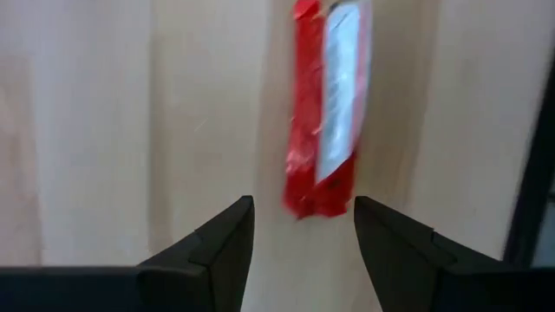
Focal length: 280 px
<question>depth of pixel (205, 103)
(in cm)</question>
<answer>11.9 centimeters</answer>
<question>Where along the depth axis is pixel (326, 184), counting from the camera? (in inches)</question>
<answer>4.4 inches</answer>
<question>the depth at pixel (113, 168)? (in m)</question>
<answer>0.119 meters</answer>
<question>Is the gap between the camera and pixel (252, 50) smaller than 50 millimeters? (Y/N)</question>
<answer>N</answer>
